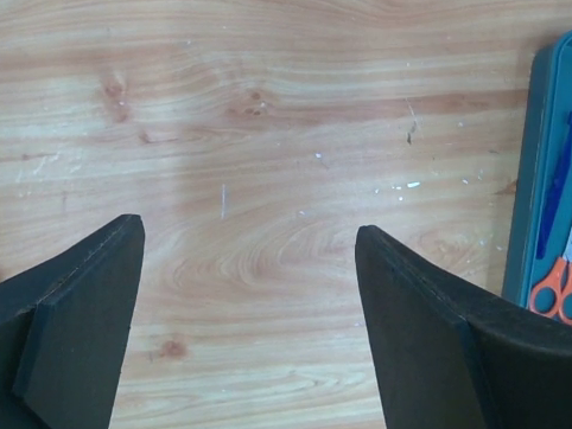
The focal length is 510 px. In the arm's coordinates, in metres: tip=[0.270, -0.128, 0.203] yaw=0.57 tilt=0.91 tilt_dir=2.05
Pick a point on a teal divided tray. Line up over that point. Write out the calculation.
Teal divided tray: at (525, 234)
Spot straight below the gripper: (218, 203)
Offset right in the picture ≈ 0.210 m
Offset up in the picture ≈ -0.019 m
Picture right, in the arm's axes = (cos(yaw), sin(yaw)) = (cos(0.57), sin(0.57)) = (0.842, 0.540)
Picture up, in the arm's axes = (-sin(yaw), cos(yaw)) = (-0.540, 0.842)
Move = offset right × picture right + offset up × picture up = 0.210 × (0.842, 0.540) + (-0.019) × (-0.540, 0.842) = (0.187, 0.097) m
New position = tip + move = (0.270, -0.128) + (0.187, 0.097) = (0.457, -0.031) m
Length of the move = √(0.187² + 0.097²) = 0.211 m
Lined up already (within 0.02 m)? 0.211 ≥ 0.02, so no
